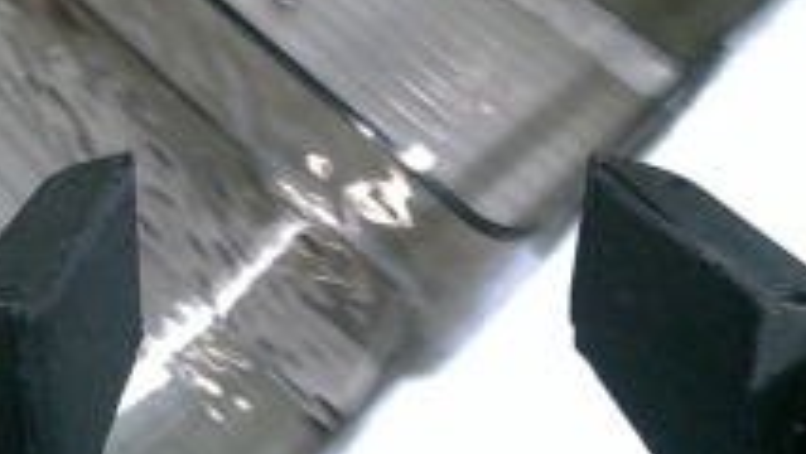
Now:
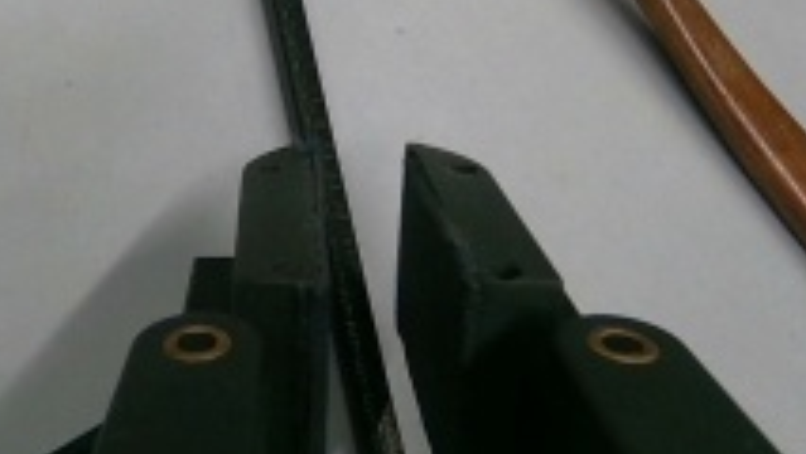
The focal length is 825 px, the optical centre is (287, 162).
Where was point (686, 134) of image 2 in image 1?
out of view
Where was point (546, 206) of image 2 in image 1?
out of view
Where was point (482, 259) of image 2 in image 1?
on the gripper
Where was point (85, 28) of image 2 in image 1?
out of view
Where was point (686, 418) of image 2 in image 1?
on the gripper
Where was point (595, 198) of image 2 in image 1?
out of view
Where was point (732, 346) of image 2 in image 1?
out of view
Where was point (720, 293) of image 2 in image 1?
out of view
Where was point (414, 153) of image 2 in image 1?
on the gripper
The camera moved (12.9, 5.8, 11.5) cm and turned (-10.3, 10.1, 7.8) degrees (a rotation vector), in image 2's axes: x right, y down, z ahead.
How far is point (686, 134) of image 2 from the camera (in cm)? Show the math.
Same point in image 1: out of view, so can't triangulate
Depth ≈ 14.6 cm
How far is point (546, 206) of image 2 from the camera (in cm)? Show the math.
Same point in image 1: out of view, so can't triangulate
Depth ≈ 13.3 cm
